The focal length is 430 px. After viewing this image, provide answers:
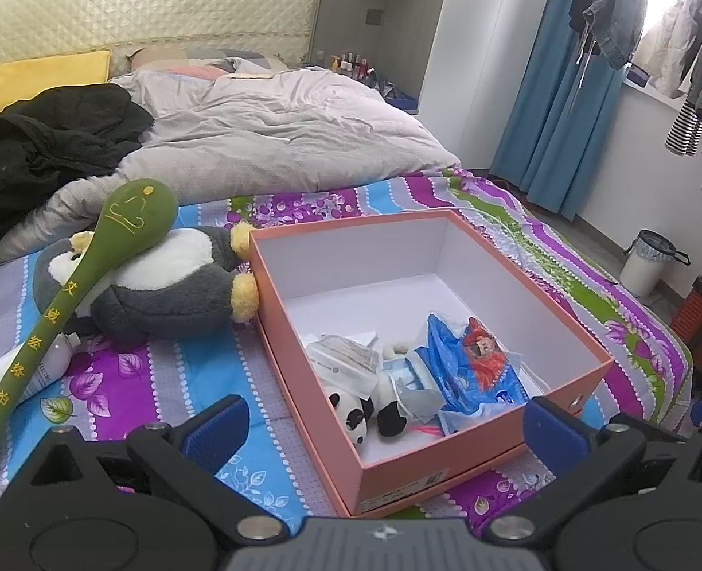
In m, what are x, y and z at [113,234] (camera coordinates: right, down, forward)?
(-0.280, -0.061, 0.448)

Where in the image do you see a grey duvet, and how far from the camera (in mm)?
(285,124), 1023 mm

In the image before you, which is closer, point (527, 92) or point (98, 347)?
point (98, 347)

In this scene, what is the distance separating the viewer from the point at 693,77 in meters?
0.814

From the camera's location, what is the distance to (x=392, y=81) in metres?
2.052

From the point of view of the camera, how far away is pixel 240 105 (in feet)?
3.440

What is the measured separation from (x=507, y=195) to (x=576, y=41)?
1.604 meters

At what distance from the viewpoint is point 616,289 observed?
74.6cm

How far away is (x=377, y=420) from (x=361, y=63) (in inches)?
79.27

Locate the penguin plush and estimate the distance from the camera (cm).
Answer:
(159, 279), 45.7 cm

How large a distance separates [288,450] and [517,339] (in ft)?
1.079

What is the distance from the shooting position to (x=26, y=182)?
1.731ft

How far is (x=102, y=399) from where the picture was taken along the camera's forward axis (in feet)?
1.375

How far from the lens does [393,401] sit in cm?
43.2

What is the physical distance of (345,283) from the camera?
63.1 centimetres

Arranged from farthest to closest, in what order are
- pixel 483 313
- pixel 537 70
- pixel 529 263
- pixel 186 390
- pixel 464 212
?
pixel 537 70
pixel 464 212
pixel 529 263
pixel 483 313
pixel 186 390

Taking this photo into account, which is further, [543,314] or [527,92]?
[527,92]

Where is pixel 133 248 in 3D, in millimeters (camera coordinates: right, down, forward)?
(-257, -45, 460)

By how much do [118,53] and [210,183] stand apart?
4.370ft

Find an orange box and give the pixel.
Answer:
[331, 393]
